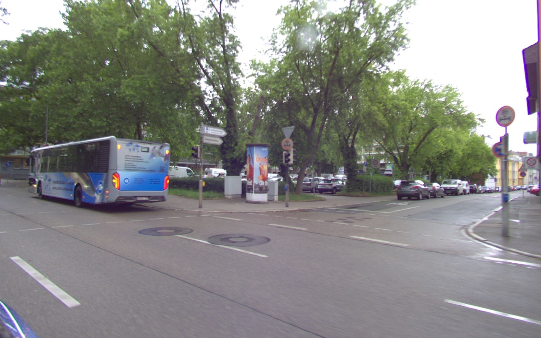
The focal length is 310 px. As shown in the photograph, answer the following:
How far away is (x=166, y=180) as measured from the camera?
507 inches

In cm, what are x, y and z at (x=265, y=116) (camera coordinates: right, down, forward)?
(-41, -416, 2547)

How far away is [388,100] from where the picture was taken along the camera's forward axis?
90.2 ft

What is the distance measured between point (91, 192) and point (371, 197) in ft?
75.1

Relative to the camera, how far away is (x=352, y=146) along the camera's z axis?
30.2 metres

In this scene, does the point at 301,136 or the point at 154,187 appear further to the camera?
the point at 301,136

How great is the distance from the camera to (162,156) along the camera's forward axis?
1273cm

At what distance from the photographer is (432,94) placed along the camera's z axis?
34.8m

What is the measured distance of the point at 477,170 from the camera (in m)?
68.2

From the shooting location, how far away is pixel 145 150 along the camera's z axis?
12.1 meters

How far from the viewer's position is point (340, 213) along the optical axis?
14.7 metres

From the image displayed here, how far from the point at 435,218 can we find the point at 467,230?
3.69 meters

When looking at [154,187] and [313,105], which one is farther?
[313,105]

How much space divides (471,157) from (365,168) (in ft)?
154

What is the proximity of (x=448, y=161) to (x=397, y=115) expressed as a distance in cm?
3418

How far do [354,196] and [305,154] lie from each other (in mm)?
7413

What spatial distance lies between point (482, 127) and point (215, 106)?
31011 mm

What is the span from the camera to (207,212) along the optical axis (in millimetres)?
13802

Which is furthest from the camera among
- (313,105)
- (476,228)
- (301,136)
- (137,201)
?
(301,136)

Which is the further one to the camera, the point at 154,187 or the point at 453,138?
the point at 453,138

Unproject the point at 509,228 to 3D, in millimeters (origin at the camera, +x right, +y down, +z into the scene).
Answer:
(7626, 1830, 10283)

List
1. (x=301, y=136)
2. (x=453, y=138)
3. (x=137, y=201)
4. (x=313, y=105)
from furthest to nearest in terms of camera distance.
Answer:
(x=453, y=138), (x=301, y=136), (x=313, y=105), (x=137, y=201)

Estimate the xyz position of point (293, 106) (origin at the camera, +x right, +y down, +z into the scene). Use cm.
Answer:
(166, -433, 2249)
